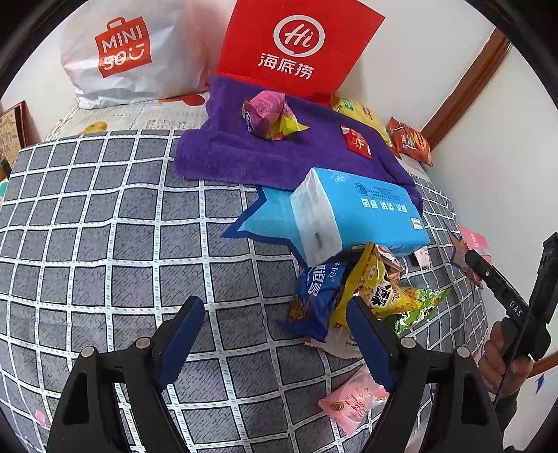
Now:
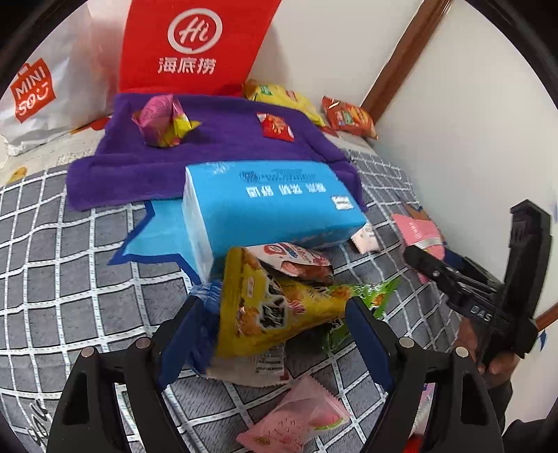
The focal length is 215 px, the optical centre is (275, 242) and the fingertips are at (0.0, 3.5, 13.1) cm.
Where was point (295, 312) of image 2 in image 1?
[394, 297]
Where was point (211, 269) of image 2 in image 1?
[332, 256]
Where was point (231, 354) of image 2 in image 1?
[340, 324]
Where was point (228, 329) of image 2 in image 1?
[343, 303]
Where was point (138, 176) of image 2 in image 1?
[257, 162]
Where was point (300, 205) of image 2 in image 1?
[392, 220]
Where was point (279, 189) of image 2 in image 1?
[380, 204]
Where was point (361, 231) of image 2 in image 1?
[421, 249]
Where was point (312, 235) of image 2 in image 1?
[395, 245]
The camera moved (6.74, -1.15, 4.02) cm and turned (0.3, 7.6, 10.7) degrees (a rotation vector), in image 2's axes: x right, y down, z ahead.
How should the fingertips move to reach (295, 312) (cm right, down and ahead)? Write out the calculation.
In image 1: (394, 297)
Lens distortion: too large to triangulate
Estimated depth ≈ 11.3 cm
Right of the camera ≈ 1.1 cm
Down from the camera ≈ 3.9 cm
From the fingertips = (right, down, depth) - fingertips = (1.1, 3.9, 11.3) - (0.0, 3.5, 13.1) = (1.1, 0.4, -1.8) cm
Between the fingers? yes
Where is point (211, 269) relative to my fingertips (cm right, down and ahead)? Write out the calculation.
In image 1: (332, 256)
Lens distortion: small
Without the rotation = (332, 256) rotated by (-0.3, -7.6, -10.7) degrees = (304, 249)
Disparity in x = 304 - 211 = 93 px
Pixels from centre = 304 - 275 = 29 px
Depth = (focal length × move right - pixels from centre × move ahead) / disparity = (215 × 6.74 - 29 × 4.02) / 93 = (1449.1 - 116.58) / 93 = 1332.52 / 93 = 14.3 cm
Right of the camera ≈ -4.4 cm
Down from the camera ≈ 1.9 cm
From the fingertips = (right, down, depth) - fingertips = (-4.4, 1.9, 14.3) - (0.0, 3.5, 13.1) = (-4.4, -1.6, 1.2) cm
Between the fingers? no
